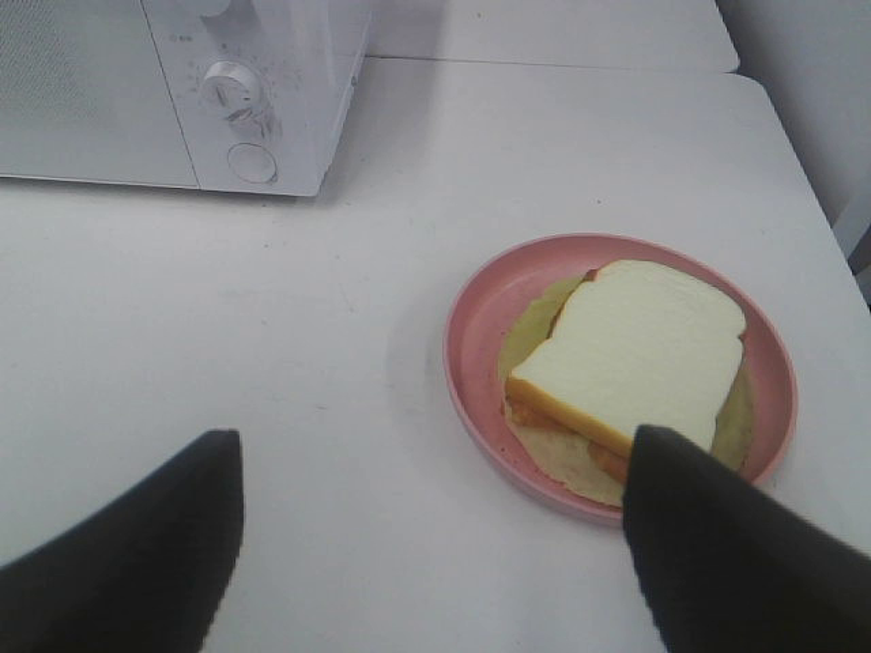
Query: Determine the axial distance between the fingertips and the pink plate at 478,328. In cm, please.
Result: 31
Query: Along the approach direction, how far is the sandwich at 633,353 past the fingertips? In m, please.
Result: 0.24
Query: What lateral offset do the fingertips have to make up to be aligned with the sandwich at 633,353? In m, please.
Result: 0.12 to the right
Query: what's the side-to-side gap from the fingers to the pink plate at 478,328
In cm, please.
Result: 3 to the right
